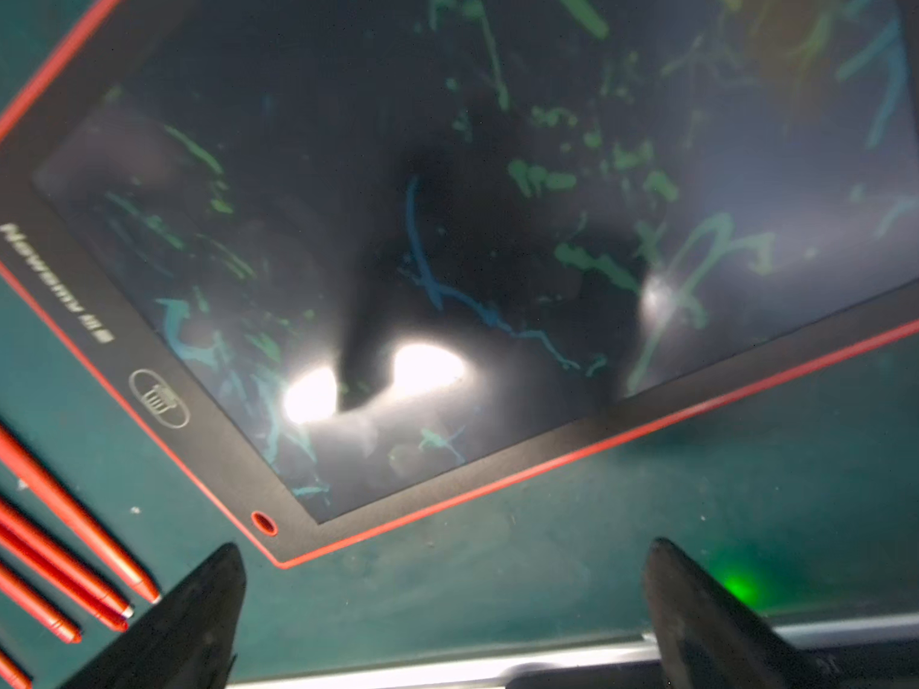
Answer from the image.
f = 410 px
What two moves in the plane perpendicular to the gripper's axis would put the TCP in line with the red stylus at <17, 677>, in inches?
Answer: left 8.7 inches, down 6.1 inches
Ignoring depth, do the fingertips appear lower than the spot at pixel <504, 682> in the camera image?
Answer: no
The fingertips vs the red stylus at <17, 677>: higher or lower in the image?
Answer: higher
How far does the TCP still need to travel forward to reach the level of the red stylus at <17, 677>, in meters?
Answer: 0.053 meters
